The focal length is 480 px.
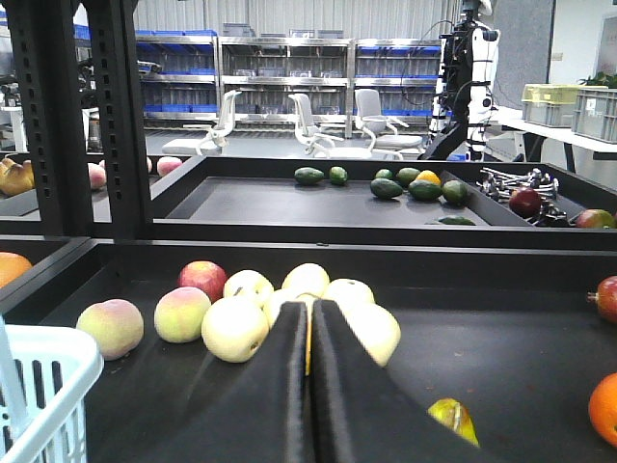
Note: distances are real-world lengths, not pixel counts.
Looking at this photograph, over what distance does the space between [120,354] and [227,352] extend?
0.457 feet

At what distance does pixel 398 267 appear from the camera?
822mm

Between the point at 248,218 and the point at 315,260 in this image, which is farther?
the point at 248,218

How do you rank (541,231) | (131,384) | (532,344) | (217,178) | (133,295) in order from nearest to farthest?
1. (131,384)
2. (532,344)
3. (133,295)
4. (541,231)
5. (217,178)

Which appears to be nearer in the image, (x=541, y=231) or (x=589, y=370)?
(x=589, y=370)

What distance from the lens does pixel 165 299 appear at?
0.653 metres

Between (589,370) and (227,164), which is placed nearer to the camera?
(589,370)

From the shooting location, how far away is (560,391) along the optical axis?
0.567m

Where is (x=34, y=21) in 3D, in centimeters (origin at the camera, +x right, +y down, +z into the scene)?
(-43.2, -31.2, 76.7)

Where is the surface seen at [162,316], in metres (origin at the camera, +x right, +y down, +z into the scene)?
(-0.190, 0.133, 0.638)

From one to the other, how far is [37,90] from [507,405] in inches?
32.68

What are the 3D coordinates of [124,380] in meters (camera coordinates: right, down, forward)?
(-0.218, 0.197, 0.580)

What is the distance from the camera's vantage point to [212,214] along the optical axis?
3.886 feet

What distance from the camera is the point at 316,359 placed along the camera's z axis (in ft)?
0.321

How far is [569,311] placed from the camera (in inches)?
29.85

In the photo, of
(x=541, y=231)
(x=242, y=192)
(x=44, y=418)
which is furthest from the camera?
(x=242, y=192)

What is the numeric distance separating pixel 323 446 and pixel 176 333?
0.590 meters

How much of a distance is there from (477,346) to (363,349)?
2.057 ft

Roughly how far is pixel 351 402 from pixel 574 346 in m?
0.706

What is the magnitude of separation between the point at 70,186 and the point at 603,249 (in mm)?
1001

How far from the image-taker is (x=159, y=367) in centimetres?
60.5

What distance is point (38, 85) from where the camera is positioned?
2.593ft

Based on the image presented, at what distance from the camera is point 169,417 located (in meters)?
0.522
